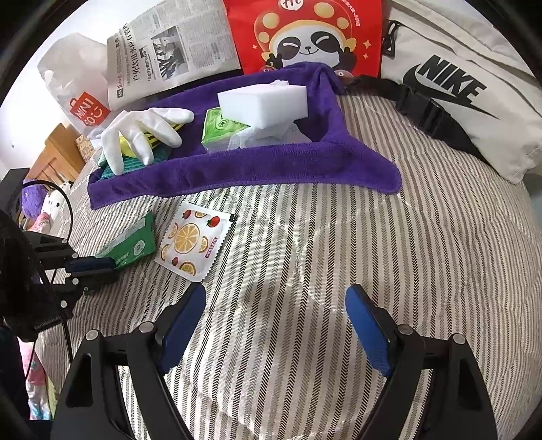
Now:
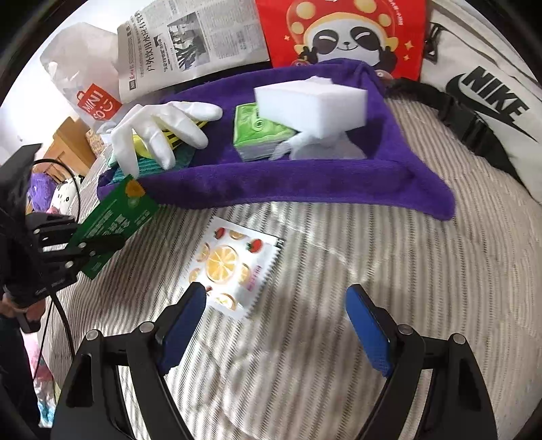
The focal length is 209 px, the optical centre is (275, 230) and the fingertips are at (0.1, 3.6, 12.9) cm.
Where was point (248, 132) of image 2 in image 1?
[213, 131]
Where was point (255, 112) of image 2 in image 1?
[220, 114]
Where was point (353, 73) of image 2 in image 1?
[312, 75]
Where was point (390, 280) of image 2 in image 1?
[331, 247]
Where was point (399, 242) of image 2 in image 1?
[341, 213]
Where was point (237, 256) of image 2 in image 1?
[199, 230]
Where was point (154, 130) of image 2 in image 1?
[136, 132]
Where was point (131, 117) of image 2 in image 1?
[118, 122]
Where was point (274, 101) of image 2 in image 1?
[232, 102]
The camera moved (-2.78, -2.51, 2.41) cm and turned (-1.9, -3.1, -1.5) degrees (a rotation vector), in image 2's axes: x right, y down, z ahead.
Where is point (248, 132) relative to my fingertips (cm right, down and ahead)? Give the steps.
Same point in image 1: (213, 131)
Lens distortion: too large to triangulate
Estimated depth ≈ 17.1 cm
Right of the camera ≈ -2.5 cm
Down from the camera ≈ -8.7 cm
From the fingertips = (right, down, depth) − fingertips = (-2.5, -8.7, 17.1) − (0.1, 3.6, 12.9) = (-2.6, -12.3, 4.2) cm
Between the fingers? no
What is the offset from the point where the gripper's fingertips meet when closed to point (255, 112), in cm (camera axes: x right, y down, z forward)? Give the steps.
Same point in image 1: (220, 114)
Lens distortion: too large to triangulate
Estimated depth ≈ 17.9 cm
Right of the camera ≈ -2.0 cm
Down from the camera ≈ -11.5 cm
From the fingertips = (right, down, depth) − fingertips = (-2.0, -11.5, 17.9) − (0.1, 3.6, 12.9) = (-2.1, -15.1, 5.0) cm
Between the fingers? no
